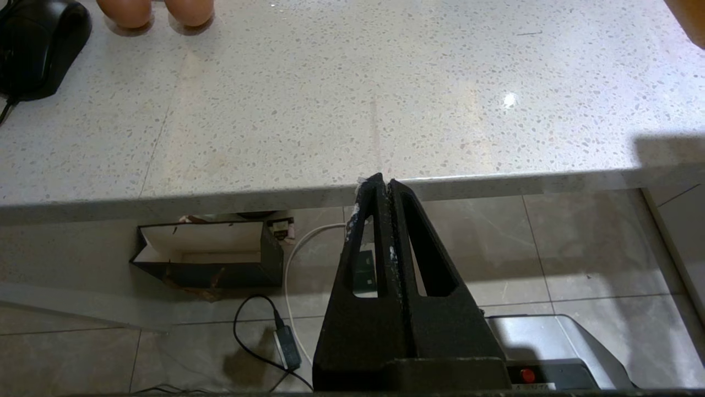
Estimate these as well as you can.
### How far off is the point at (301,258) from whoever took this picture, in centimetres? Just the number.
112.0

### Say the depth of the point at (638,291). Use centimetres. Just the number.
106.0

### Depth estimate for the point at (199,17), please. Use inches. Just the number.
13.0

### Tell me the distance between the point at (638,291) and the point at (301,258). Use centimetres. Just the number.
101.9

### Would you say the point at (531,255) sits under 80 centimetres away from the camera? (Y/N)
N

